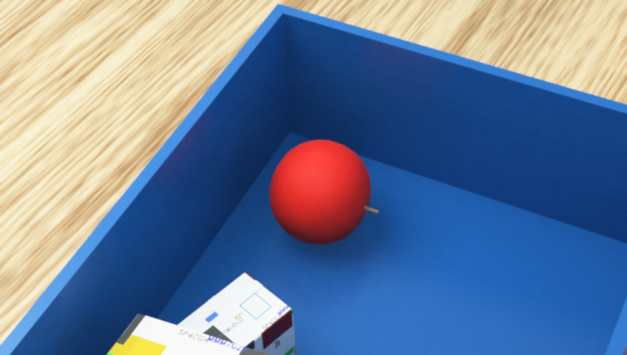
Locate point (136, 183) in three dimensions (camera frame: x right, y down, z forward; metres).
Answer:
(-0.107, 0.003, 0.681)

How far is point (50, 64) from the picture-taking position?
94.3cm

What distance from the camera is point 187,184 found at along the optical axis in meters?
0.734

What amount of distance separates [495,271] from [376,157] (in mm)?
133

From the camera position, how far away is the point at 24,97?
916 millimetres

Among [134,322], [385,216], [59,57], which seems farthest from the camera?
[59,57]

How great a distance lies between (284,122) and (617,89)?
0.272 metres

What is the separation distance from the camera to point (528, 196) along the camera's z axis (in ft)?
2.635

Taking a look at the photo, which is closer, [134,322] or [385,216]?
[134,322]

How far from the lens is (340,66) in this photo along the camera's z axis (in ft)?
2.626

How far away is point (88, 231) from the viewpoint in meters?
0.815

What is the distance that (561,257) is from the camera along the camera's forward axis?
78.4cm

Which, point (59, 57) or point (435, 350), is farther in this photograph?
point (59, 57)

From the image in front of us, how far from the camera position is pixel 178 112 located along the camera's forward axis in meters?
0.900

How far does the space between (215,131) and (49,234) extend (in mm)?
159

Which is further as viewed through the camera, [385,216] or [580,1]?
[580,1]

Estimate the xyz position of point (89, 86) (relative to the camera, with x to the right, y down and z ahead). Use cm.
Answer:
(-18.4, -7.5, 92.3)

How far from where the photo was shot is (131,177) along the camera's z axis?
851mm

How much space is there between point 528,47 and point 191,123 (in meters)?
0.350

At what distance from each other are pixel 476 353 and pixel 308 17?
0.257 meters

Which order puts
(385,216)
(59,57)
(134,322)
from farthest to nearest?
1. (59,57)
2. (385,216)
3. (134,322)

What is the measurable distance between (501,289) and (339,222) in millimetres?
120

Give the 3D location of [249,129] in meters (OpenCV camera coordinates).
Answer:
(-0.045, -0.034, 0.801)
